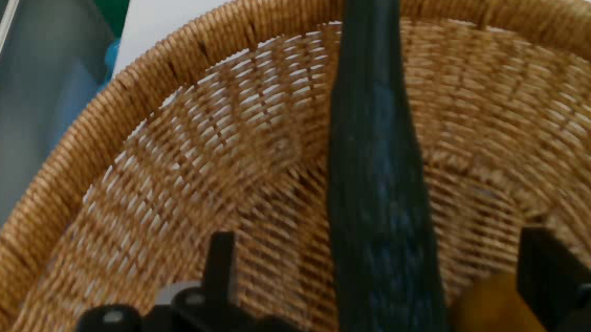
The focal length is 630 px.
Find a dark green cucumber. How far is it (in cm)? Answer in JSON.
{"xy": [389, 291], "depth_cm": 20.0}
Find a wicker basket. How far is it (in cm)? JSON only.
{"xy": [152, 172], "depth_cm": 26.9}
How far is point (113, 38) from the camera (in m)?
0.767
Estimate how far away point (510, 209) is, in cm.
27.0
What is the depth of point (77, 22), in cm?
72.5
